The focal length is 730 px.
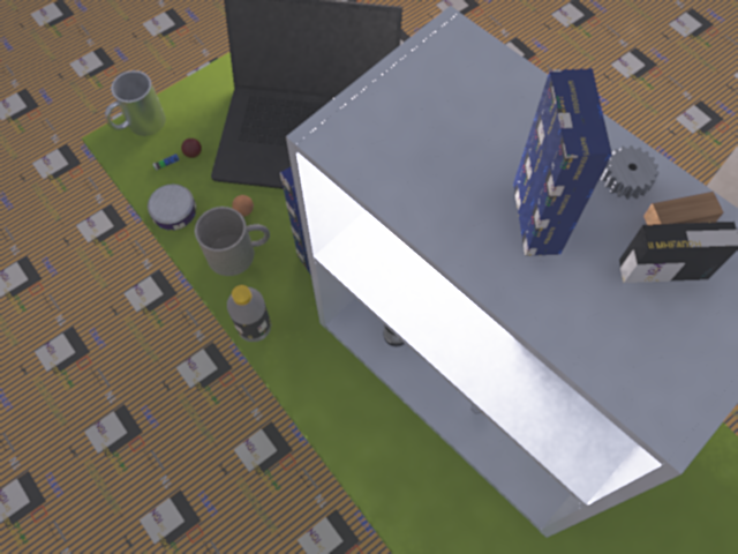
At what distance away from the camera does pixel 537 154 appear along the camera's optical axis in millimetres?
660

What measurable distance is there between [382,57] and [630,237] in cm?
80.8

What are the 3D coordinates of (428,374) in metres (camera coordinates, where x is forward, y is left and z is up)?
(1.239, -0.101, -0.166)

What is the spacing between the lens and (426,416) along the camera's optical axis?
1209 millimetres

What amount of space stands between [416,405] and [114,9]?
2.025 metres

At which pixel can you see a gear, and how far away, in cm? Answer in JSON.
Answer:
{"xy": [630, 172], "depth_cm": 74.9}

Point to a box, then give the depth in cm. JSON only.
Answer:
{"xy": [678, 252], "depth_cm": 66.0}

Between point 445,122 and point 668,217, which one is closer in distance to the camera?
point 668,217

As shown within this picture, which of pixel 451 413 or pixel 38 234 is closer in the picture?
pixel 451 413

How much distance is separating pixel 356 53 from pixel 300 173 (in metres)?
0.652

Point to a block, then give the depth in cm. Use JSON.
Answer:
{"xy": [685, 210], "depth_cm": 72.4}

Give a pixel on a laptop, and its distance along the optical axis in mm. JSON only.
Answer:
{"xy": [292, 74], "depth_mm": 1464}

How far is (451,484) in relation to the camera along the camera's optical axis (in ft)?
3.860

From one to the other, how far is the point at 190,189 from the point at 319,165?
702mm

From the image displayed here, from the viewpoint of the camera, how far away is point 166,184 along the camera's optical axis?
1.421 metres

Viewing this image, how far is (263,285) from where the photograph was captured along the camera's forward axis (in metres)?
1.328

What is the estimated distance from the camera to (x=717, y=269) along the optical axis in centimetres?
69.7

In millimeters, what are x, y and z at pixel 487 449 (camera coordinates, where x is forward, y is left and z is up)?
(1185, -192, -280)

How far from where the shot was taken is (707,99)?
2.383m

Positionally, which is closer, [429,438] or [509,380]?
[509,380]

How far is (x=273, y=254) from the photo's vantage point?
1354 mm
